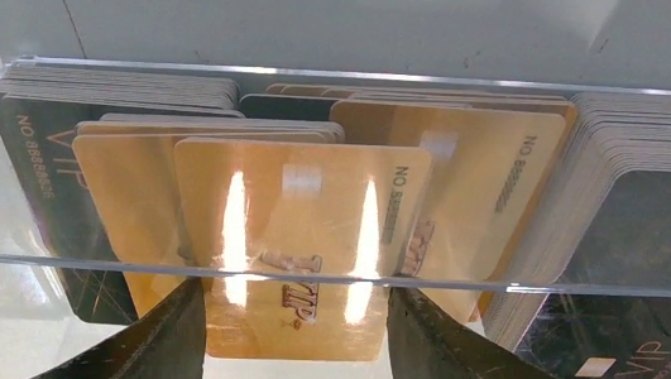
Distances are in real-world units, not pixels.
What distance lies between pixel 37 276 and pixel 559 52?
0.574 feet

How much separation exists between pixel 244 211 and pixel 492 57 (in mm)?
68

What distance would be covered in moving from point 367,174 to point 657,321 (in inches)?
3.70

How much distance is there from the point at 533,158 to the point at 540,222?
20 mm

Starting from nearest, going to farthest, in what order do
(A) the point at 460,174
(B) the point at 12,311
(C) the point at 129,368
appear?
(C) the point at 129,368 → (A) the point at 460,174 → (B) the point at 12,311

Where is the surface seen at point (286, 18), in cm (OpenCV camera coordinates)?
(-1.1, -3.8, 12.3)

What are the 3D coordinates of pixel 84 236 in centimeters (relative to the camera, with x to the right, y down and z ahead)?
(-6.8, 1.3, 14.2)

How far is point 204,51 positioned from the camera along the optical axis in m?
0.13

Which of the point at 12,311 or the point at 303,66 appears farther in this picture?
the point at 12,311

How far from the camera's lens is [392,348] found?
141mm

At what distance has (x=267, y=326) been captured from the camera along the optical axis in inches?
6.13

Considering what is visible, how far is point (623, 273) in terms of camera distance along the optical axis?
0.13 meters

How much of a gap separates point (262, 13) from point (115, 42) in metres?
0.04

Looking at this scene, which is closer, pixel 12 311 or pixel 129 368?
pixel 129 368

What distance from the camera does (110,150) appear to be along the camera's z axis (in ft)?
0.38

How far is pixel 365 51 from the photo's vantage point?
12.9cm

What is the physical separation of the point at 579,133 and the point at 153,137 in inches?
3.76

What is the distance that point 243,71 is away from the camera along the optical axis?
0.428 ft

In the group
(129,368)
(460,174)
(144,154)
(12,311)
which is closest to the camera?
(129,368)

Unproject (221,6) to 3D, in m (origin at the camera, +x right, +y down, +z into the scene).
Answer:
(-0.025, -0.040, 0.121)

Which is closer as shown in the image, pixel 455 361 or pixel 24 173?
pixel 455 361

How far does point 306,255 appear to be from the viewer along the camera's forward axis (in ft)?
0.45

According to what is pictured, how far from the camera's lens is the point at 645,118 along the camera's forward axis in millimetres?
128
